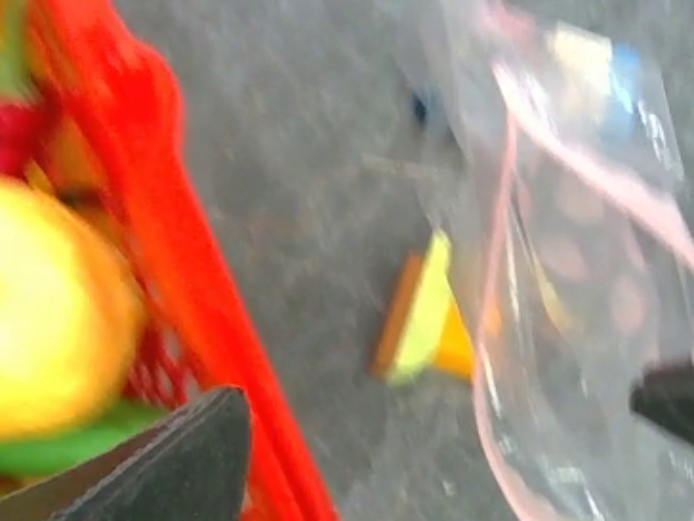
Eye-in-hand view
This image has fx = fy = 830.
Please report the distance between the lens and the spot at pixel (x=439, y=142). (in m)
Answer:
0.510 m
What depth does the camera see the spot at pixel (x=216, y=401) at? (in m)
Answer:
0.138 m
Say the depth of the spot at pixel (x=355, y=352). (in m)
Answer:
0.455 m
From where the camera is, is the spot at pixel (x=183, y=479) the more distant one compared to the spot at pixel (x=262, y=117)?
Answer:
no
Any idea how far the spot at pixel (x=355, y=352) is from the spot at pixel (x=216, y=401)? (in m)
Answer:
0.319 m
Need depth of the spot at pixel (x=551, y=10) from the camera. (in m)
Answer:
0.562 m
